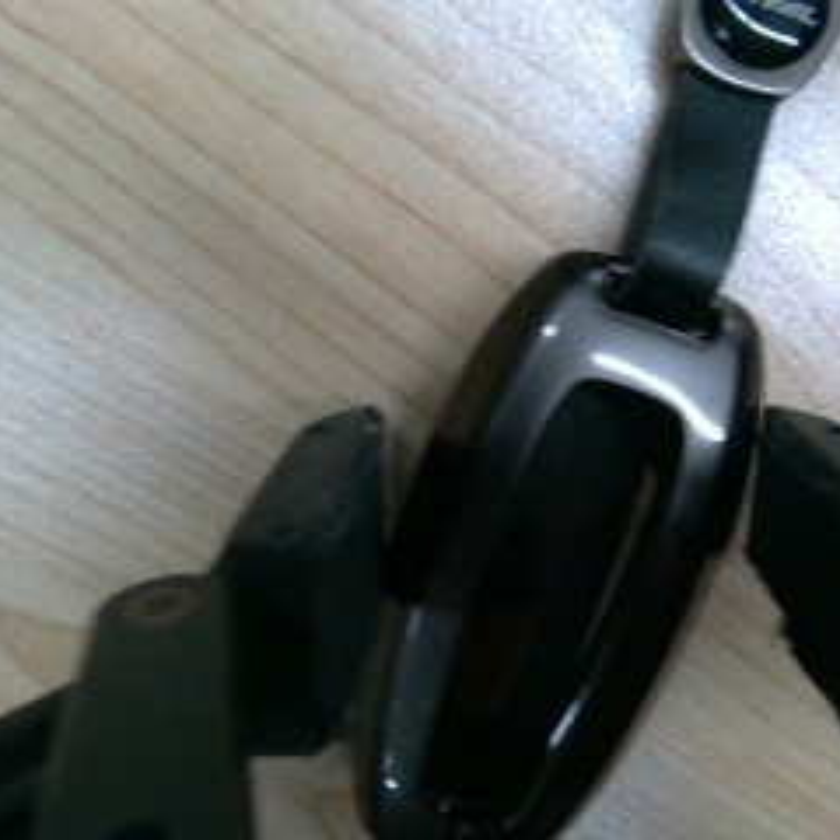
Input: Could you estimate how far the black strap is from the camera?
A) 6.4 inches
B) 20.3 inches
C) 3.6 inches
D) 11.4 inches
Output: C)
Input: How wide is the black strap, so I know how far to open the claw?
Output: 0.5 inches
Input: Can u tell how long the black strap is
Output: 1.2 inches
